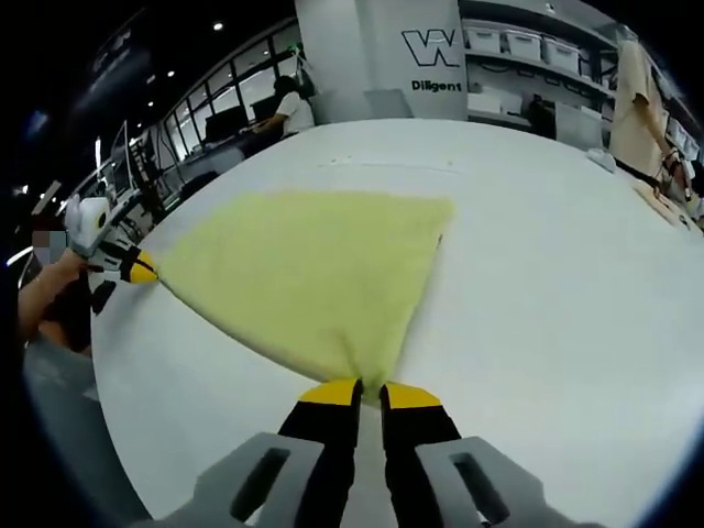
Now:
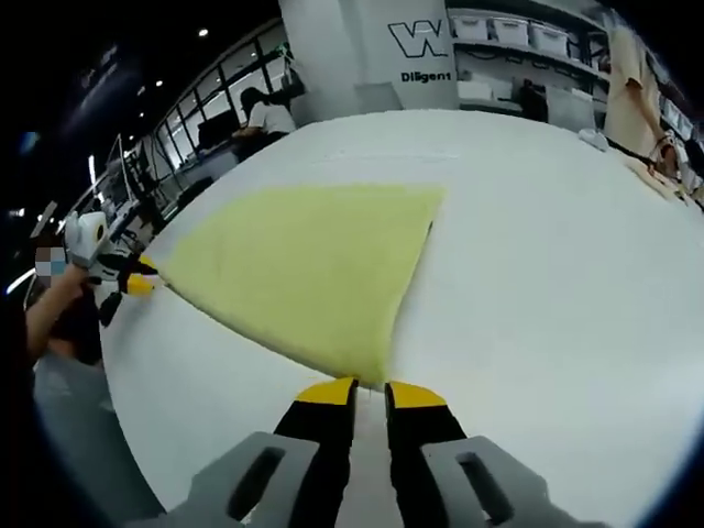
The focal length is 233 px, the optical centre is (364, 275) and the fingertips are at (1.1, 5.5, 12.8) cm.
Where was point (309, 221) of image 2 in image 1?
[312, 227]
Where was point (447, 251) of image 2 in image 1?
[455, 265]
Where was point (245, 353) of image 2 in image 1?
[241, 359]
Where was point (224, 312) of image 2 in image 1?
[221, 316]
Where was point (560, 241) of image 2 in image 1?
[567, 263]
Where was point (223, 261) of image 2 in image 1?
[221, 262]
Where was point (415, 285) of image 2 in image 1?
[422, 299]
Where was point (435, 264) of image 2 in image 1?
[443, 278]
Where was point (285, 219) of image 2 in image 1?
[287, 223]
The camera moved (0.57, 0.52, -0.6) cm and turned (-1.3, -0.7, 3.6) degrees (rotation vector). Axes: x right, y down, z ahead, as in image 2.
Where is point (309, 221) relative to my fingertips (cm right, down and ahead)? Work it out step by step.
Match in image 1: (312, 227)
Lens distortion: small
With the camera's turn undone = (312, 227) rotated by (1.3, 0.7, -3.6) degrees = (312, 225)
Shift in y = 225 - 221 = 4 px, too small to triangulate
Estimated depth: about 25.6 cm
Right of the camera: about -6.3 cm
Down from the camera: about -6.2 cm
Offset = (right, down, depth) - fingertips = (-6.3, -6.2, 25.6) - (1.1, 5.5, 12.8) = (-7.4, -11.7, 12.8) cm
Between the fingers? no
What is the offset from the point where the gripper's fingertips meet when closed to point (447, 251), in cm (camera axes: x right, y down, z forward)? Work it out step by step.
Match in image 1: (455, 265)
Lens distortion: small
With the camera's turn undone = (455, 265) rotated by (1.3, 0.7, -3.6) degrees = (457, 254)
Shift in x = 457 - 447 = 10 px
Pixels from centre = 457 - 364 = 93 px
Depth = (focal length * move right - pixels from centre * move ahead) / shift = (233 * 0.57 - 93 * (-0.6)) / 10 = (132.81 - (-55.8)) / 10 = 188.61 / 10 = 18.9 cm
Right of the camera: about 7.0 cm
Down from the camera: about -2.1 cm
Offset = (right, down, depth) - fingertips = (7.0, -2.1, 18.9) - (1.1, 5.5, 12.8) = (5.9, -7.6, 6.1) cm
Between the fingers? no
